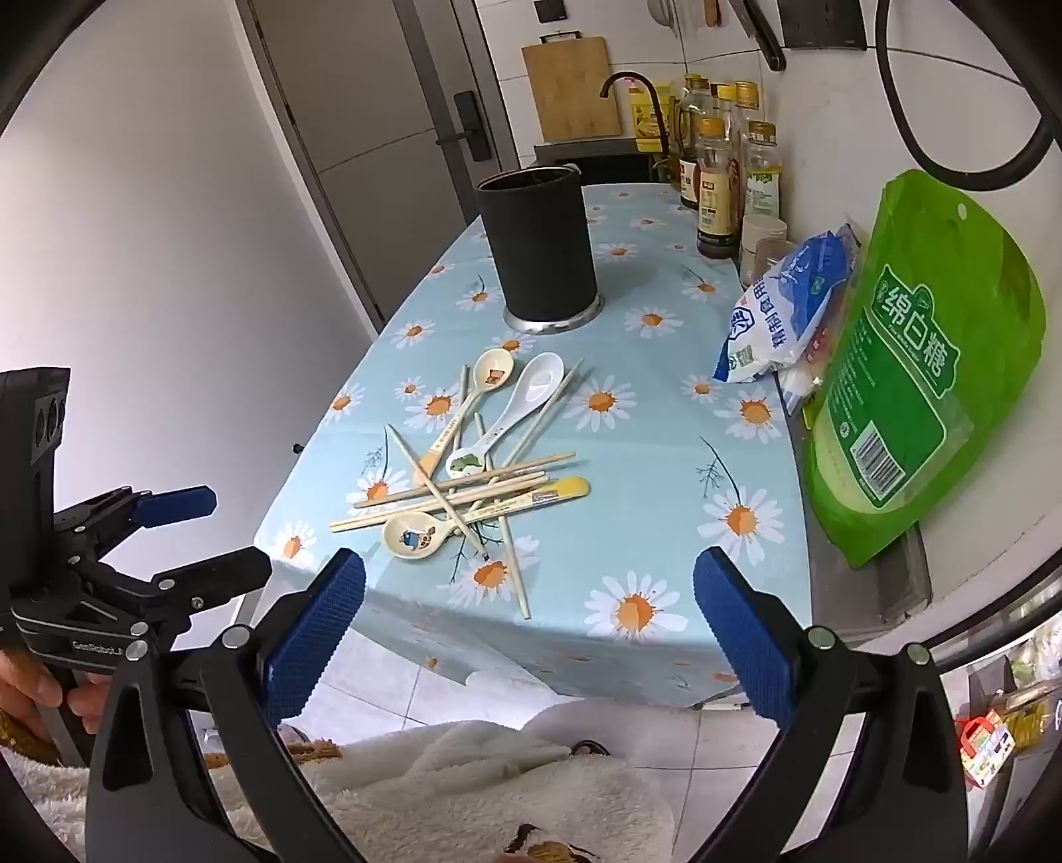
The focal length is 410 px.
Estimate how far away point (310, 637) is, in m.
0.07
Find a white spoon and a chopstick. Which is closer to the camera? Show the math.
White spoon: at (539, 379), depth ≈ 36.2 cm
Chopstick: at (510, 471), depth ≈ 30.8 cm
Comparison: 30.8 < 36.2
Answer: chopstick
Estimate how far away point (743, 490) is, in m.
0.26
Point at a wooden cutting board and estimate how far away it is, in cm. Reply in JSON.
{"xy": [562, 109], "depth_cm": 96.5}
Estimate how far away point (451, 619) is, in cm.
26.5
